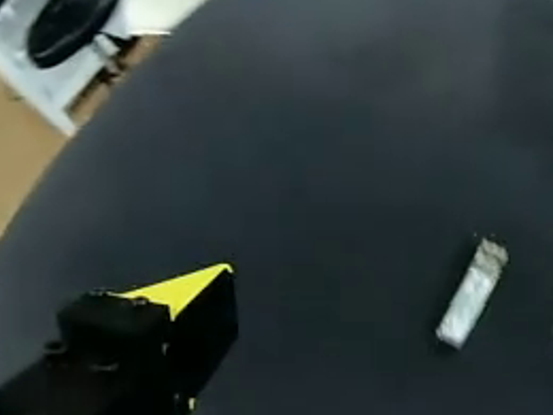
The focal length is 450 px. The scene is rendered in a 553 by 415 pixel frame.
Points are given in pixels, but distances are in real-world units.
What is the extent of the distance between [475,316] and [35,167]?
1690mm

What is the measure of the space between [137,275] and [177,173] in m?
0.08

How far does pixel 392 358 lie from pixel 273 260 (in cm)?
8.6

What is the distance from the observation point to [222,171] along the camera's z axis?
0.29m

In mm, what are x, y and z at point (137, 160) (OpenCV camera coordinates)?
(-106, -30, 326)

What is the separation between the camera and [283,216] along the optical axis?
26.7cm

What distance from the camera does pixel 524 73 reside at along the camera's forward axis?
249mm

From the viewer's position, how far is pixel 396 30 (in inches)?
11.73

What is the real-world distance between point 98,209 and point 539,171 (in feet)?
0.98

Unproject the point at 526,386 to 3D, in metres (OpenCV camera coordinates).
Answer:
(0.113, 0.095, 0.184)

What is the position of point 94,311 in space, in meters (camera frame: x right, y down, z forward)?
(-0.039, 0.023, 0.088)

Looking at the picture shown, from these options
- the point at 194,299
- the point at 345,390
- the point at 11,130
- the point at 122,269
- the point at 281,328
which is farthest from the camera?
the point at 11,130

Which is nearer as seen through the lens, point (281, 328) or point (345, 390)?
point (345, 390)

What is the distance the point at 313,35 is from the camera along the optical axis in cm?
32.1

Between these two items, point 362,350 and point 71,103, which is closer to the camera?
point 362,350

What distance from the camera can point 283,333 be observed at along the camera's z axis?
239 mm

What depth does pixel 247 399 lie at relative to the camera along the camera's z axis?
230 millimetres

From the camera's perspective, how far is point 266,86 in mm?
314

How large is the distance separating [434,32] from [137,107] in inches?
9.52

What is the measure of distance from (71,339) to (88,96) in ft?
5.46

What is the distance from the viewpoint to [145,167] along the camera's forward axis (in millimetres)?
319

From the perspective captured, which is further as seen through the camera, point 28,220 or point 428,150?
point 28,220

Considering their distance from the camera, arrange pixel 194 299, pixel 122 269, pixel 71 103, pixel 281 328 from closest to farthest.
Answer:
pixel 194 299 → pixel 281 328 → pixel 122 269 → pixel 71 103
